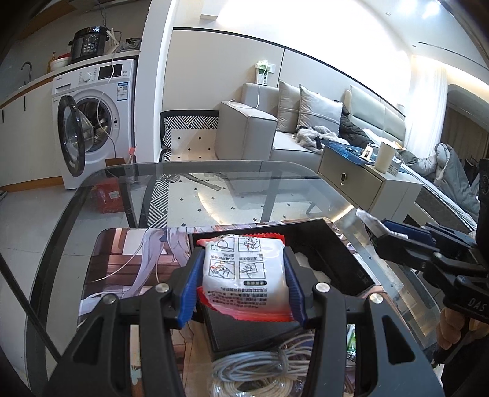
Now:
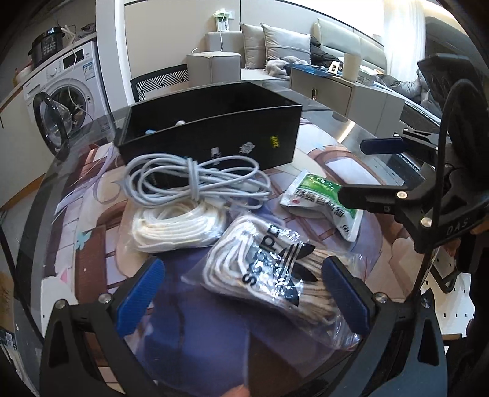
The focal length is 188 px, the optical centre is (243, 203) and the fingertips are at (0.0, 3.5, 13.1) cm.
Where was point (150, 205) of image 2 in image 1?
[232, 381]
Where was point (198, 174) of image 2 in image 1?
[288, 364]
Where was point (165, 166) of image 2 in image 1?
[258, 362]
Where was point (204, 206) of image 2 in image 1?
[281, 378]
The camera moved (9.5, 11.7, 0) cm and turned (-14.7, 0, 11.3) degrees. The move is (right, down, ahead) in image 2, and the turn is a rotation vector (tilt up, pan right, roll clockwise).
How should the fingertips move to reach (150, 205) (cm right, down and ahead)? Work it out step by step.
In image 1: (232, 381)
Lens distortion: too large to triangulate
Depth by eye ≈ 13.9 cm
Right of the camera ≈ -7.5 cm
Down from the camera ≈ 0.2 cm
Offset = (right, down, depth) − fingertips = (-7.5, 0.2, 13.9) − (0.0, 3.5, 13.1) = (-7.5, -3.3, 0.8) cm
Would the fingertips close on that exact spot? no
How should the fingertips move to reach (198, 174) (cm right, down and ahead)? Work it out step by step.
In image 1: (288, 364)
Lens distortion: too large to triangulate
Depth by eye ≈ 13.8 cm
Right of the camera = (x − centre x) × depth ÷ focal length = (198 − 243) × 13.8 ÷ 188 = -3.3 cm
Down from the camera = (y − centre y) × depth ÷ focal length = (174 − 203) × 13.8 ÷ 188 = -2.1 cm
Offset = (right, down, depth) − fingertips = (-3.3, -2.1, 13.8) − (0.0, 3.5, 13.1) = (-3.3, -5.6, 0.7) cm
Would the fingertips close on that exact spot? no
